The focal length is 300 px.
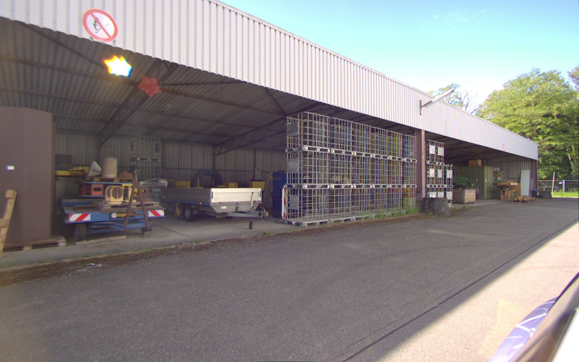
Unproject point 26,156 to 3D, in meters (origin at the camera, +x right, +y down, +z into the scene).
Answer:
(-4.97, -0.39, 5.75)

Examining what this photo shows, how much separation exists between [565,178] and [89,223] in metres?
53.7

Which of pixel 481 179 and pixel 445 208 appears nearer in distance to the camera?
pixel 445 208

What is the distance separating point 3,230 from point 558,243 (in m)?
11.8

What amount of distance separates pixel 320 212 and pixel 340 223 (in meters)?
0.85

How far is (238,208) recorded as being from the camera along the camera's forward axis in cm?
932

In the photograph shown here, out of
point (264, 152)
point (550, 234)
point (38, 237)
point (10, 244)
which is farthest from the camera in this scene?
point (264, 152)

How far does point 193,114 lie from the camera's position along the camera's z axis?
51.9ft

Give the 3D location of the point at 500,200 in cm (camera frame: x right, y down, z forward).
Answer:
(1665, 172, 2317)

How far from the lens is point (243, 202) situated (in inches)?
376

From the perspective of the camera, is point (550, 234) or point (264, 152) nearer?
point (550, 234)

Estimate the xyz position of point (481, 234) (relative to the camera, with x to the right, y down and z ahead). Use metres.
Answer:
(5.42, 1.52, 8.29)

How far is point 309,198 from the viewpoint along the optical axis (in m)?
11.3

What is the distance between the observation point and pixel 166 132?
1914 centimetres

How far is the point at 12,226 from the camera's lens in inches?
223

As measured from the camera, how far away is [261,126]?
18164 mm

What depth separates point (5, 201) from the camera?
5.66 meters

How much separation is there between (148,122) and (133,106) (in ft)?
16.9

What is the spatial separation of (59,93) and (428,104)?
52.2 feet

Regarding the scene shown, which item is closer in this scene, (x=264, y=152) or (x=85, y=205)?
(x=85, y=205)

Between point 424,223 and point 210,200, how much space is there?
288 inches

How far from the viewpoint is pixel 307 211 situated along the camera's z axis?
10577mm

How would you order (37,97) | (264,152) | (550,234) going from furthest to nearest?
(264,152) → (37,97) → (550,234)
